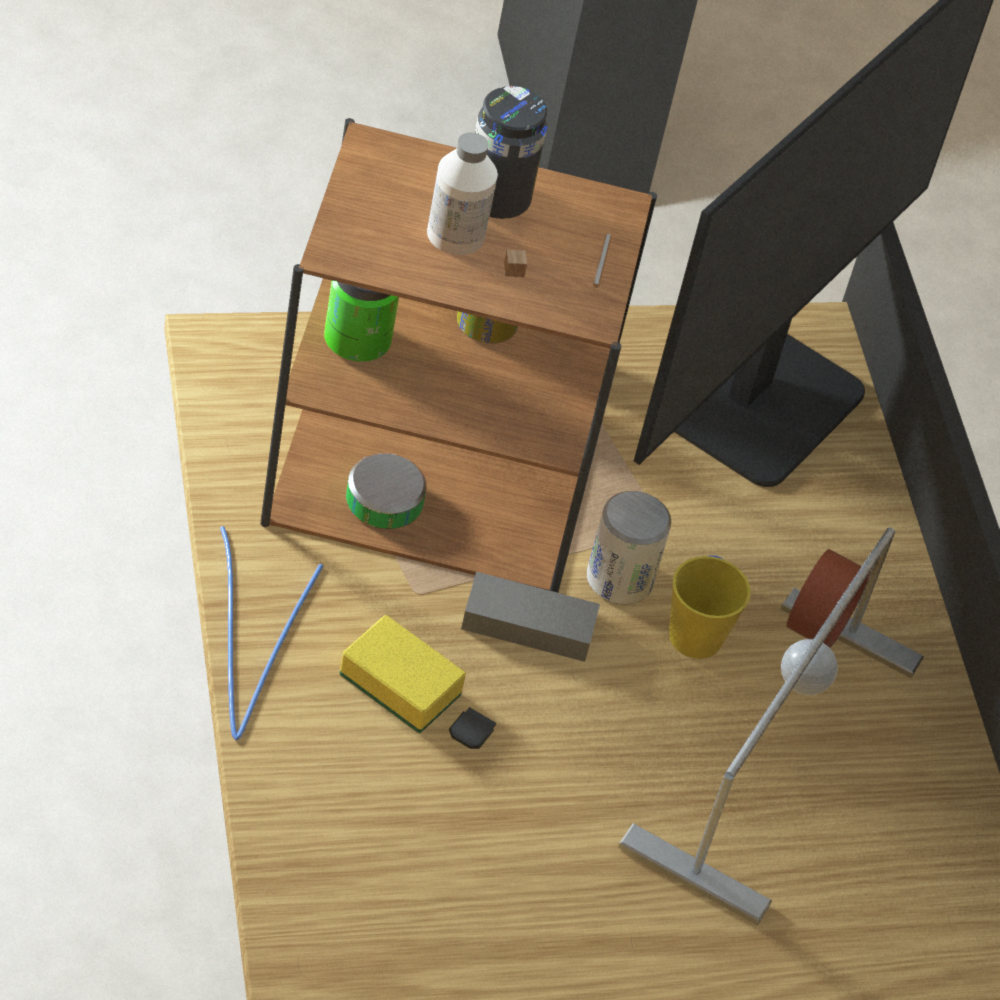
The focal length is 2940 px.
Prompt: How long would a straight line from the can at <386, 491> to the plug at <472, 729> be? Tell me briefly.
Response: approx 1.0 feet

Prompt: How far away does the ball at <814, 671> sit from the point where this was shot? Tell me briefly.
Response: Somewhere near 9.7 feet.

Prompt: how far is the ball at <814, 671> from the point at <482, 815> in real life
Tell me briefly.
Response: About 1.2 feet, straight-line.

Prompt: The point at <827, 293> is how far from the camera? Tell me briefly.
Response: Looks like 15.0 feet.

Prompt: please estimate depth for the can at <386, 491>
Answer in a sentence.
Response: I'd estimate 10.4 feet.

